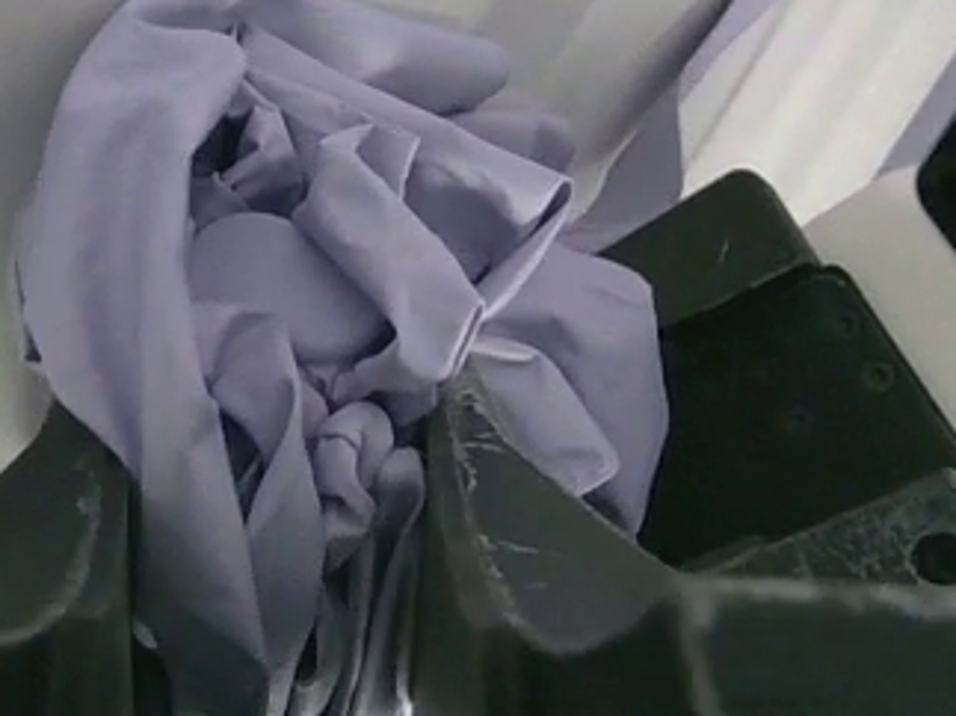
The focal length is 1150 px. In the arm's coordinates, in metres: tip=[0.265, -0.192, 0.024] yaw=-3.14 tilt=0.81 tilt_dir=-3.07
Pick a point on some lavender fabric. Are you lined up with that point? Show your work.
Lavender fabric: pixel (297, 208)
Where the gripper would land if it went straight down: (169, 259)
Gap right in the image: about -0.002 m
Gap up in the image: about 0.031 m
Image right, in the arm's axes = (cos(yaw), sin(yaw)) = (cos(-3.14), sin(-3.14)) = (-1.000, -0.002)
Image up, in the arm's axes = (-sin(yaw), cos(yaw)) = (0.002, -1.000)
Move = gap right * image right + gap up * image up = -0.002 * (-1.000, -0.002) + 0.031 * (0.002, -1.000) = (0.002, -0.031) m
Target = tip + move = (0.265, -0.192) + (0.002, -0.031) = (0.267, -0.223) m
Length of the move = sqrt(0.002^2 + (-0.031)^2) = 0.031 m
Lined up (within 0.02 m)? 0.031 >= 0.02, so no
